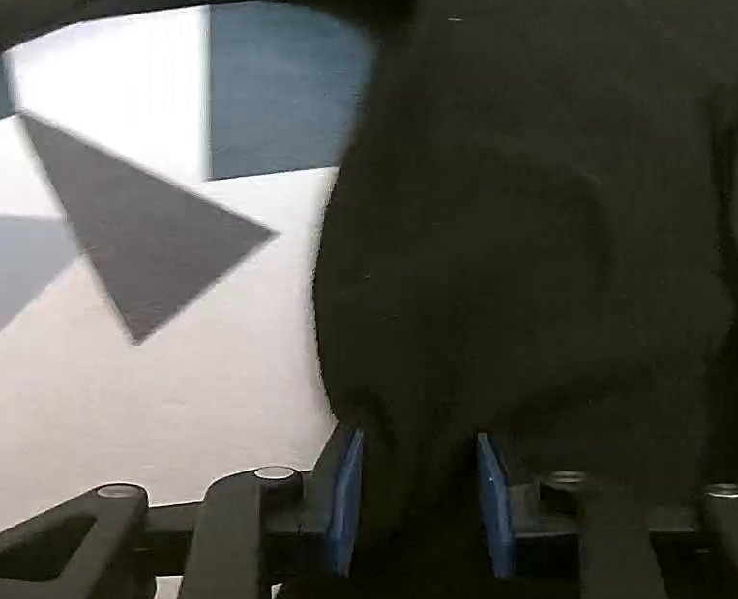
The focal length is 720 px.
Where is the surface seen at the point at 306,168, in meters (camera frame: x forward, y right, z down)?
(0.226, -0.020, -0.041)

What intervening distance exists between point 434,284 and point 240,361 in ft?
0.178

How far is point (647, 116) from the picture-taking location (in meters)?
0.205

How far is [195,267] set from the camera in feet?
0.669

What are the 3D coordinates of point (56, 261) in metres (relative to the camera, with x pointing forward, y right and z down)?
(0.206, -0.095, -0.011)

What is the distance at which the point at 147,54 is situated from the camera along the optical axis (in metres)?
0.266

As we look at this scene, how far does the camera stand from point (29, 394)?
0.179 m

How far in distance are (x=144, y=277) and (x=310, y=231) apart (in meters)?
0.050

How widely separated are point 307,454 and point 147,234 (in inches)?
3.45

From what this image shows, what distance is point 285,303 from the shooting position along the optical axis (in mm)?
196

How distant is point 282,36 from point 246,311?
129 millimetres

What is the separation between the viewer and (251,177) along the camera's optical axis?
22.4cm

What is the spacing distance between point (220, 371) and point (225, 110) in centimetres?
10.4

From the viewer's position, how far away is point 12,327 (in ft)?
0.630

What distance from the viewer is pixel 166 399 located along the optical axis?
0.179m

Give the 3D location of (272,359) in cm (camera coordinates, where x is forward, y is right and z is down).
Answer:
(18.5, -2.5, 1.5)

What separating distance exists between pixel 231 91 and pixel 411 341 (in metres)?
0.134

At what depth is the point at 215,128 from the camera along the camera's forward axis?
238mm
